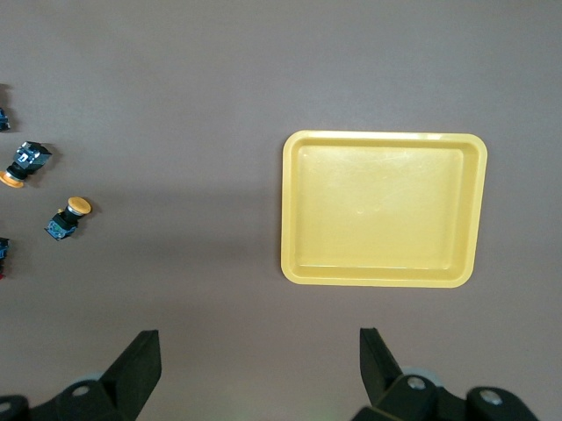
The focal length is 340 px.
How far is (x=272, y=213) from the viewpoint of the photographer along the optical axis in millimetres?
602

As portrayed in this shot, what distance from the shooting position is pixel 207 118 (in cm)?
57.6

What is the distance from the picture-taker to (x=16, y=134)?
589mm

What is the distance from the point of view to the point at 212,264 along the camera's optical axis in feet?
2.04

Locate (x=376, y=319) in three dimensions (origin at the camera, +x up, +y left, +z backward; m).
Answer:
(-0.201, -0.174, -0.632)

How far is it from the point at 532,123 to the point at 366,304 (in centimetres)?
41.8

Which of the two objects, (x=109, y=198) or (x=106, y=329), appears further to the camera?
(x=106, y=329)

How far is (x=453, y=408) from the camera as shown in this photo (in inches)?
3.92

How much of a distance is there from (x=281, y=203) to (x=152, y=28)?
14.15 inches

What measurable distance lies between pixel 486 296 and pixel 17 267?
2.869ft

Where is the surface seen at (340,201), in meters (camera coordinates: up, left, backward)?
(0.019, -0.100, -0.595)

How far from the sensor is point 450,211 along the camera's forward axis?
0.59m

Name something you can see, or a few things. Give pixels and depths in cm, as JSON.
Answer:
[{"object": "yellow tray", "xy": [382, 210], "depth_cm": 59.6}]

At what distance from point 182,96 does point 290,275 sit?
35.8cm

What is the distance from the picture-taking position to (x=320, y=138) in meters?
0.56

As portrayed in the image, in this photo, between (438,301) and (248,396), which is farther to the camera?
(248,396)

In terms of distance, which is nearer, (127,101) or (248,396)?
(127,101)

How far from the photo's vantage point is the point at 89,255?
626mm
